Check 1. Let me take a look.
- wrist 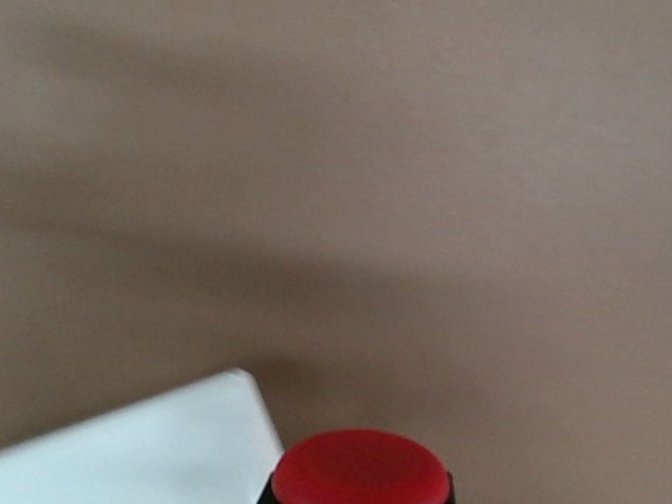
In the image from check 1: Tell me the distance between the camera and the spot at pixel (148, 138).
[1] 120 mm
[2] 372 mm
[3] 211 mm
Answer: 2
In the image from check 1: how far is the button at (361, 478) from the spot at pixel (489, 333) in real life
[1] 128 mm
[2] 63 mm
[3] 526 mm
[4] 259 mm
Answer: 4
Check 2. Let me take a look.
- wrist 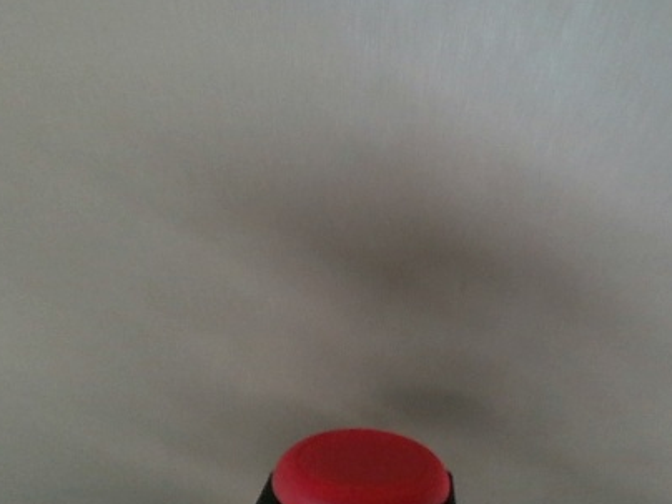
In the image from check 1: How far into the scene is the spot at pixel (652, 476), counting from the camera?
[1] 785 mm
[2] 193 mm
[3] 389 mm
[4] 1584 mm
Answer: 3
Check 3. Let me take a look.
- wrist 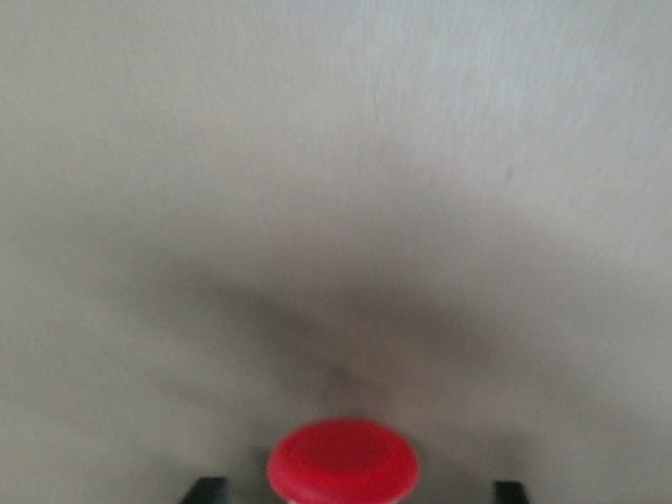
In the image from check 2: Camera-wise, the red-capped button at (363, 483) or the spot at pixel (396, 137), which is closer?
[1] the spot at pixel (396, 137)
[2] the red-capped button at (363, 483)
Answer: 2
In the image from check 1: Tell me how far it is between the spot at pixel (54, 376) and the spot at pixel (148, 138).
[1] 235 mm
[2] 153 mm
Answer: 2
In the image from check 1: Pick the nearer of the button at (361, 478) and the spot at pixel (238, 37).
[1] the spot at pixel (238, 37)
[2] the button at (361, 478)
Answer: 2
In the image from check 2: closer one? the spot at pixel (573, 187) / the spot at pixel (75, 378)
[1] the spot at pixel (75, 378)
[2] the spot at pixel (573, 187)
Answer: 2
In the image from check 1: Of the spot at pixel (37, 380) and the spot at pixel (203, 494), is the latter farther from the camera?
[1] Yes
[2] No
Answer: 2
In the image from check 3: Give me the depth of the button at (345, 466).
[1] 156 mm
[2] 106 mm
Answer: 1
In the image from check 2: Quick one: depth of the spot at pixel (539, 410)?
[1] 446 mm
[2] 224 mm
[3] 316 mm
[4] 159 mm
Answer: 2
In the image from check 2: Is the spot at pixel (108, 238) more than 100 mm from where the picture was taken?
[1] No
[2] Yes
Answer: 2
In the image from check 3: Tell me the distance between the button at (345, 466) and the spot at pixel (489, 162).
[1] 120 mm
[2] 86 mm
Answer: 2
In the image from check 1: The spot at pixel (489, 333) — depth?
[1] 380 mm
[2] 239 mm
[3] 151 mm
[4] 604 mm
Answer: 1
